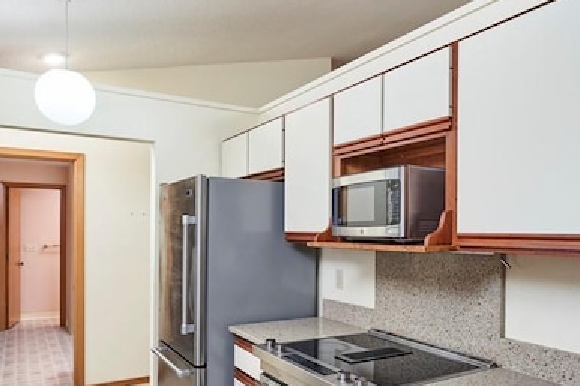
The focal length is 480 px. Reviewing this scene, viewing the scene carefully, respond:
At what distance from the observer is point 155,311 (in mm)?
3287

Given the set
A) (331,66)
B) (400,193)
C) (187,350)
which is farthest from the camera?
(331,66)

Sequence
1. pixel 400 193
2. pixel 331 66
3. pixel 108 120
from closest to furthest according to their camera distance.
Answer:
pixel 400 193 → pixel 108 120 → pixel 331 66

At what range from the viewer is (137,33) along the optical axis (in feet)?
9.25

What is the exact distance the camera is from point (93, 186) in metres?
4.25

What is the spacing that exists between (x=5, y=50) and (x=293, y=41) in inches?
68.2

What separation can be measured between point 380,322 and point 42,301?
6.52 metres

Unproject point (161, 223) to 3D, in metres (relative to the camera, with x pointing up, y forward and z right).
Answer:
(-0.21, 3.18, -0.85)

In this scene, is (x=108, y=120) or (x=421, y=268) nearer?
(x=421, y=268)

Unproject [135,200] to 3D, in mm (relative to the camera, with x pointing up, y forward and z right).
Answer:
(-78, 4415, -1404)

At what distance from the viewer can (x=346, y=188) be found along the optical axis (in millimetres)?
2167

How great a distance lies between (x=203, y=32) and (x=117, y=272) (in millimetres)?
2402

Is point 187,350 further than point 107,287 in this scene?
No

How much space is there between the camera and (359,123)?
2.19 metres

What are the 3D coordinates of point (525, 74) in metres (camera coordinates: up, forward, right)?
(0.37, 1.50, 0.74)

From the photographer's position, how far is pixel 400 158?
2.30m

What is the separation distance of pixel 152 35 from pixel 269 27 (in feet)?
2.26

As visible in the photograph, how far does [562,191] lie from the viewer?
138 cm

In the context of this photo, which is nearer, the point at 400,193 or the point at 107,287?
the point at 400,193

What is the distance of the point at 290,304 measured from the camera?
2.84m

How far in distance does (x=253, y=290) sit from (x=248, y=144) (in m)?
1.01

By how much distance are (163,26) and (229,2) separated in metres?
0.48

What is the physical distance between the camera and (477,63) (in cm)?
166
